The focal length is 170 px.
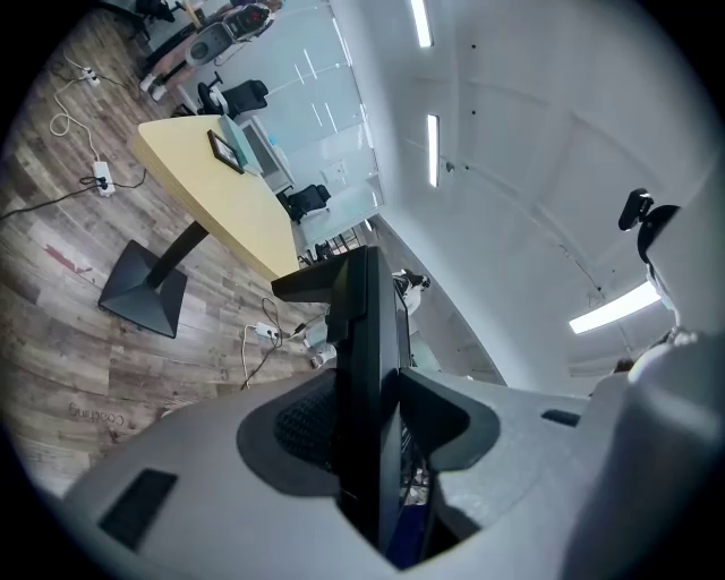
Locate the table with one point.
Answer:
(210, 193)

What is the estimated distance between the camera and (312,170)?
8.784 ft

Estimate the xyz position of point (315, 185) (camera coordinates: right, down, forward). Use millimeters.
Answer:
(-888, -1819, 2763)

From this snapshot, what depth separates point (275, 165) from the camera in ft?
7.59

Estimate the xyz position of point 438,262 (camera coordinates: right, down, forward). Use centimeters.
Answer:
(152.5, -48.9, 334.1)

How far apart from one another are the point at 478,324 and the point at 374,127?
407.9cm

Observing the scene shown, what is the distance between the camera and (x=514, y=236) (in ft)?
7.60

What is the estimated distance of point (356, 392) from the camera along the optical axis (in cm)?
8.9

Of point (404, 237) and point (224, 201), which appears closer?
point (224, 201)

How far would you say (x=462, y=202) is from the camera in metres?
2.94

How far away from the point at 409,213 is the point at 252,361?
4270 millimetres

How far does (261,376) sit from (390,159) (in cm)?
412.8

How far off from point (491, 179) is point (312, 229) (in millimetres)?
3684

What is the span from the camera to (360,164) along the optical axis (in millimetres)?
2995

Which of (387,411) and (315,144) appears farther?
(315,144)

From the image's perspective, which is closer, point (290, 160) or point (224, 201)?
point (224, 201)

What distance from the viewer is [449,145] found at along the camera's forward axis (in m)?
2.31

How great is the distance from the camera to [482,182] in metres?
2.36
